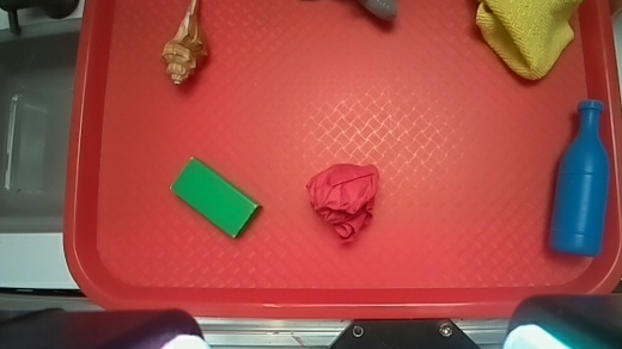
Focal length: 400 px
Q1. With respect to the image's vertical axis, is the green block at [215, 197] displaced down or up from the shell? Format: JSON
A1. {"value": "down"}

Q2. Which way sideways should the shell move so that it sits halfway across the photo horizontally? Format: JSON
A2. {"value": "right"}

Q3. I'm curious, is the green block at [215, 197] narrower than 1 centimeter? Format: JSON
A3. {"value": false}

